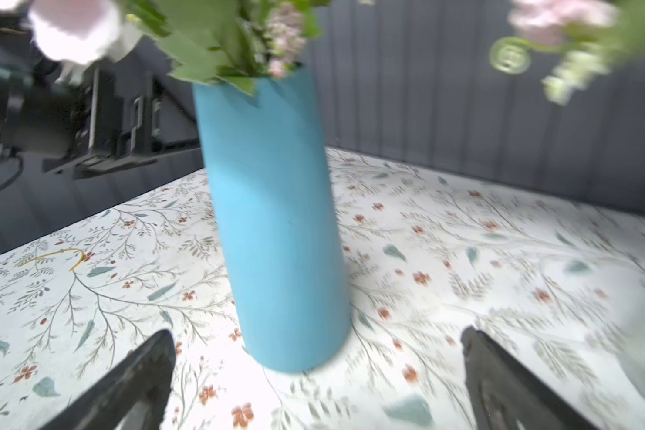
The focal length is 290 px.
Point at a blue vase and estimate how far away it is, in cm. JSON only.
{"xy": [261, 137], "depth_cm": 16.1}
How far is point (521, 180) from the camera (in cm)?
46.2
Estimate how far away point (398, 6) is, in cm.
49.0
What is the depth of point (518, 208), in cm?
39.8
